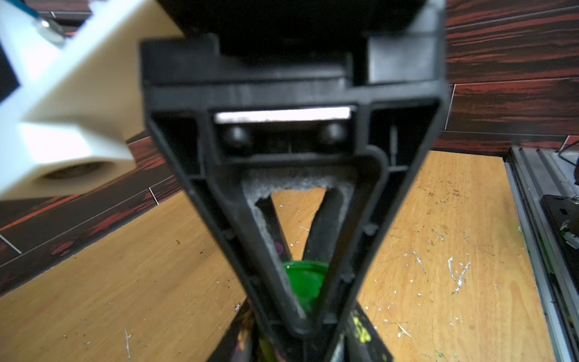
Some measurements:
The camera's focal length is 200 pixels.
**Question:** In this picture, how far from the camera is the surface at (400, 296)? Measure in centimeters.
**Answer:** About 25.4 cm.

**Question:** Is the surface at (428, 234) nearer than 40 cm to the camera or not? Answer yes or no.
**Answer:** yes

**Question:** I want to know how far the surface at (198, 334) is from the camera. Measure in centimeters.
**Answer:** Roughly 25.0 cm.

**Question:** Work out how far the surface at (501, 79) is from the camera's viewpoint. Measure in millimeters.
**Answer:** Roughly 444 mm from the viewpoint.

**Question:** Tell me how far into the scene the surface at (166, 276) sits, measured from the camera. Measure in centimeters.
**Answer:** The camera is 32.9 cm from the surface at (166, 276).

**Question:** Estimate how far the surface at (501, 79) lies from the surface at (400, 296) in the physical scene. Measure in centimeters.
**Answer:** That's roughly 50.9 cm.

